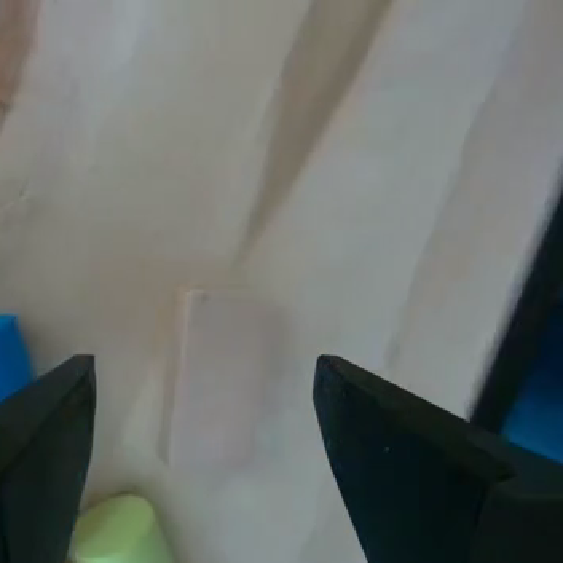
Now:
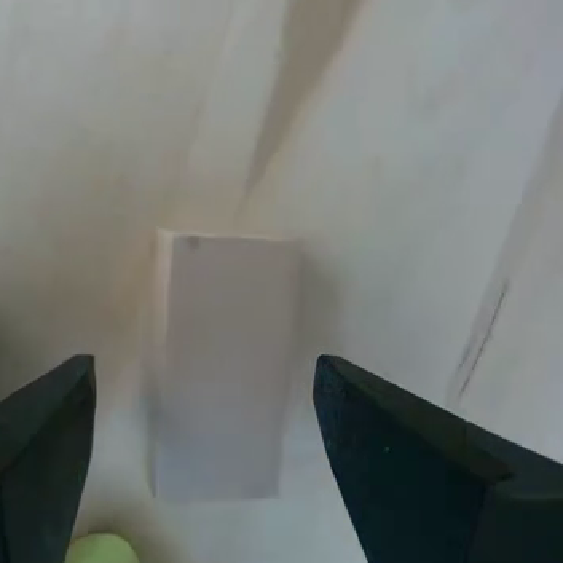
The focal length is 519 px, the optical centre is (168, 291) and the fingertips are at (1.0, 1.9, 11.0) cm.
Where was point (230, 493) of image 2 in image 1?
[223, 463]
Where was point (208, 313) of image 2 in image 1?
[213, 343]
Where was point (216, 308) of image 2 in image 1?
[218, 340]
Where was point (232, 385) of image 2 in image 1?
[227, 388]
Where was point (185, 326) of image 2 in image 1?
[198, 350]
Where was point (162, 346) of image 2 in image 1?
[181, 363]
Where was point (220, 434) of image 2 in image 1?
[217, 420]
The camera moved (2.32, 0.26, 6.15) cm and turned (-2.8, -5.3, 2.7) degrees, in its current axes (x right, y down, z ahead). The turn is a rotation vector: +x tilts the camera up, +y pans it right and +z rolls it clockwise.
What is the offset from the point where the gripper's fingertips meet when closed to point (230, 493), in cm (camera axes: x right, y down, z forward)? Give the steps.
Match in image 1: (223, 463)
Lens distortion: small
Corrected for the turn = (223, 463) rotated by (2.8, 5.3, -2.7) degrees = (278, 434)
Shift in y = 434 - 493 = -59 px
Pixels from centre = 434 - 291 = 143 px
Depth = (focal length * move down - pixels from centre * move ahead) / shift = (519 * 0.26 - 143 * 6.15) / (-59) = (134.94 - 879.45) / (-59) = -744.51 / (-59) = 12.6 cm
Right of the camera = (x - centre x) * depth / focal length = (230 - 168) * 12.6 / 519 = 1.5 cm
Down from the camera = (y - centre y) * depth / focal length = (493 - 291) * 12.6 / 519 = 4.9 cm
From the fingertips = (right, down, depth) - fingertips = (1.5, 4.9, 12.6) - (1.0, 1.9, 11.0) = (0.5, 3.0, 1.6) cm
Between the fingers? no
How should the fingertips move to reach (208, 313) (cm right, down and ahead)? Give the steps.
Match in image 1: (213, 343)
Lens distortion: small
Corrected for the turn = (213, 343) rotated by (2.8, 5.3, -2.7) degrees = (263, 315)
Shift in x = 263 - 208 = 55 px
Pixels from centre = 263 - 168 = 95 px
Depth = (focal length * move right - pixels from centre * move ahead) / shift = (519 * 2.32 - 95 * 6.15) / 55 = (1204.08 - 584.25) / 55 = 619.83 / 55 = 11.3 cm
Right of the camera = (x - centre x) * depth / focal length = (208 - 168) * 11.3 / 519 = 0.9 cm
Down from the camera = (y - centre y) * depth / focal length = (313 - 291) * 11.3 / 519 = 0.5 cm
From the fingertips = (right, down, depth) - fingertips = (0.9, 0.5, 11.3) - (1.0, 1.9, 11.0) = (-0.1, -1.4, 0.3) cm
Between the fingers? maybe
